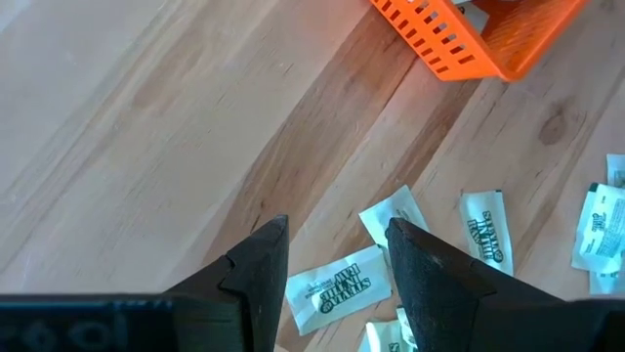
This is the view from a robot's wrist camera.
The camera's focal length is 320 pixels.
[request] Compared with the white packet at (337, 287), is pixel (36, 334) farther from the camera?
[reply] no
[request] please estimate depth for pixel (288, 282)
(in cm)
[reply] The camera is 18.2 cm from pixel (288, 282).
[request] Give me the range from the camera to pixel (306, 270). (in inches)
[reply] It's 7.3 in away.
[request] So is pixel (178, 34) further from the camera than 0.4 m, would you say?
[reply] no
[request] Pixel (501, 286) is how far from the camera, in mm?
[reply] Maybe 62 mm.
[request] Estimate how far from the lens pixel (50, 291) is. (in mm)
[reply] Around 157 mm.
